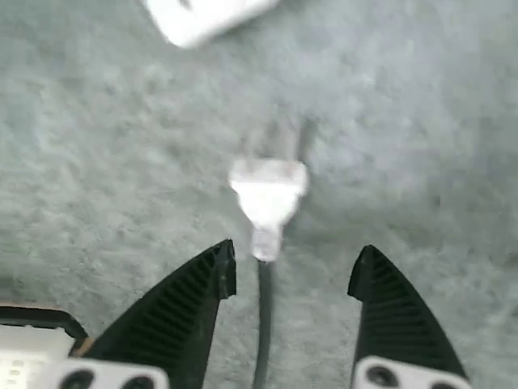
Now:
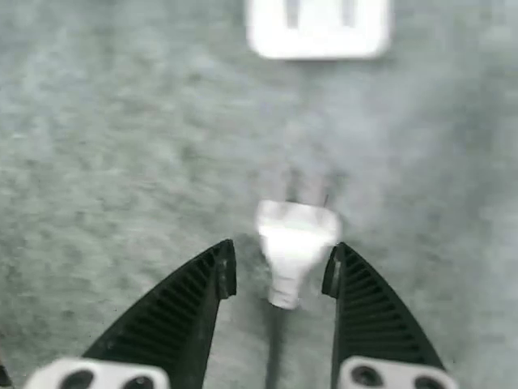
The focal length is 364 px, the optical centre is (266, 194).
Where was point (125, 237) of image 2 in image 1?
[158, 239]
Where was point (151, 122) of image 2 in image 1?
[136, 136]
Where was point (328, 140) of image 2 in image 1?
[284, 94]
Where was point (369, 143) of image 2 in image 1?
[323, 82]
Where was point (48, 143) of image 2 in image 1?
[72, 182]
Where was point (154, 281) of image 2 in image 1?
hidden
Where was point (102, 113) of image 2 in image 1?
[98, 144]
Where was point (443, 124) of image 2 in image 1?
[385, 35]
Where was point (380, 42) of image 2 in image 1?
out of view
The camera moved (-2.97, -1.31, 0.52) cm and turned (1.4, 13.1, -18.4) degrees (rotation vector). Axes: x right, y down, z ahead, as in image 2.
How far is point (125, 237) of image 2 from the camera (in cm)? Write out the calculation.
In image 1: (158, 239)
Lens distortion: small
Corrected for the turn = (158, 239) rotated by (-1.4, -13.1, 18.4) degrees = (48, 199)
Shift in x = 48 − 125 = -77 px
Pixels from centre = 48 − 266 = -218 px
Depth = (focal length × move right − pixels from centre × move ahead) / shift = (364 × (-2.97) − (-218) × 0.52) / (-77) = (-1081.08 − (-113.36)) / (-77) = -967.72 / (-77) = 12.6 cm
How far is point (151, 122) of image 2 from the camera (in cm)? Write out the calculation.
In image 1: (136, 136)
Lens distortion: small
Corrected for the turn = (136, 136) rotated by (-1.4, -13.1, 18.4) degrees = (62, 83)
Shift in x = 62 − 151 = -89 px
Pixels from centre = 62 − 266 = -204 px
Depth = (focal length × move right − pixels from centre × move ahead) / shift = (364 × (-2.97) − (-204) × 0.52) / (-89) = (-1081.08 − (-106.08)) / (-89) = -975 / (-89) = 11.0 cm
